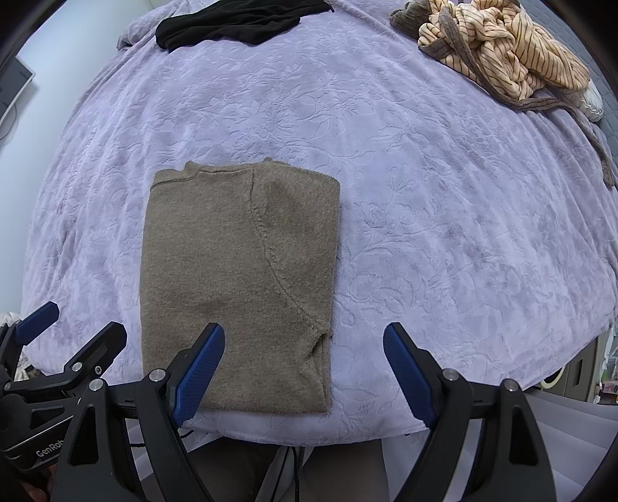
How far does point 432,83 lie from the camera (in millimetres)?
315

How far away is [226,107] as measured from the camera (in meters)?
0.323

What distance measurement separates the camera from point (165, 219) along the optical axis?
240mm

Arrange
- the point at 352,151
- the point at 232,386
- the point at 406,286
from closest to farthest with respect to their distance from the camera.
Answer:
the point at 232,386 → the point at 406,286 → the point at 352,151

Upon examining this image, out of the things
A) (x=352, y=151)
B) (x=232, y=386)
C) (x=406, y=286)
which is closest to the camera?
(x=232, y=386)

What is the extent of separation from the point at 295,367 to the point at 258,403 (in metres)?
0.052

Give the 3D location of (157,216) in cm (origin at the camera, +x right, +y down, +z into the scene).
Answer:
(-17.4, -5.5, 24.2)

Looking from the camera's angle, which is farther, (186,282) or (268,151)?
(268,151)

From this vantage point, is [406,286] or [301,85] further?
[301,85]

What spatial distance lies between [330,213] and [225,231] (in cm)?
11.1

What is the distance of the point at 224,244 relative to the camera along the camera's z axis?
23.7cm

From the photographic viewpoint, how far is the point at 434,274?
250mm

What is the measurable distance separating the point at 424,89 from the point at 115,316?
64.7 centimetres

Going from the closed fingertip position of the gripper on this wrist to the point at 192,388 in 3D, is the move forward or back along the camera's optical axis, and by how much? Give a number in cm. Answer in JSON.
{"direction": "back", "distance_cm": 5.8}

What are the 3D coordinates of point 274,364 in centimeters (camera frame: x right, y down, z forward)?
(-2.7, 9.7, 21.0)

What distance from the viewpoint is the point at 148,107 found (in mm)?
329

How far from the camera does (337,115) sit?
0.308 meters

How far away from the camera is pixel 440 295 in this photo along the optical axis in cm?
24.3

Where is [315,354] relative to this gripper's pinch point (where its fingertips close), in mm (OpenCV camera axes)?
(11, 52, 88)

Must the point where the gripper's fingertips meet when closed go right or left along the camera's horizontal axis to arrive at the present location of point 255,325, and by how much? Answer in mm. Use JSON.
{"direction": "left", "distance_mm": 48}

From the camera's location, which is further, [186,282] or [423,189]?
[423,189]

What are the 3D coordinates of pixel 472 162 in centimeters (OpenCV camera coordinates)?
(26.6, -15.7, 28.0)

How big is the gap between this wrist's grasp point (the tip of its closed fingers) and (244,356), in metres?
0.116

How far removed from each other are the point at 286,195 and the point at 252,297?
110 millimetres

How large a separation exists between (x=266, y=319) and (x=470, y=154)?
0.385 m

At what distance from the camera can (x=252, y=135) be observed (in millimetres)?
306

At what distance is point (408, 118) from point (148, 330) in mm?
458
